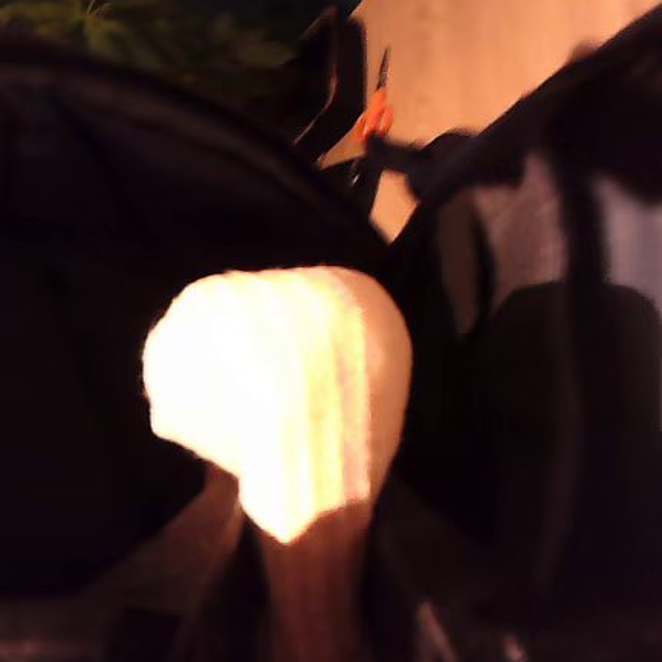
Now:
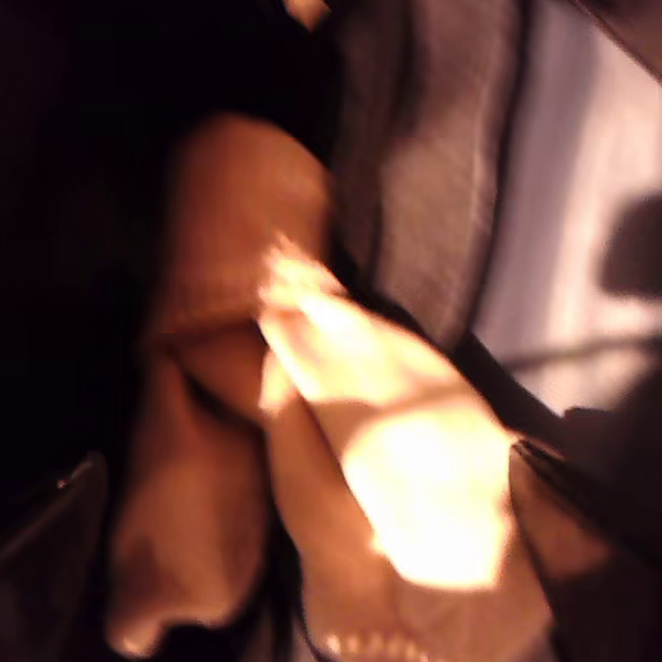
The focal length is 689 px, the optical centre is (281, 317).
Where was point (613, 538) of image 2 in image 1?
on the gripper
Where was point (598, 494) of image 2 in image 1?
on the gripper
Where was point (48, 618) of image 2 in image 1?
on the gripper
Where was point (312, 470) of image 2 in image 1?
out of view
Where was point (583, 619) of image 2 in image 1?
on the gripper
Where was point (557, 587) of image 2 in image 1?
on the gripper
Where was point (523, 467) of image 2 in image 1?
on the gripper
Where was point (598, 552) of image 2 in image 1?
on the gripper
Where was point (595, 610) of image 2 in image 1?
on the gripper
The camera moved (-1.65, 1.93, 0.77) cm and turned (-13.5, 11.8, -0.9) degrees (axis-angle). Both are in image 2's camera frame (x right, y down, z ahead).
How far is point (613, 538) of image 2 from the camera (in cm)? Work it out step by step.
In image 1: it moves with the camera, so can't triangulate
Estimated depth ≈ 9.5 cm
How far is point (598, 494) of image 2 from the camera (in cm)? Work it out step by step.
In image 1: it moves with the camera, so can't triangulate
Estimated depth ≈ 10.6 cm
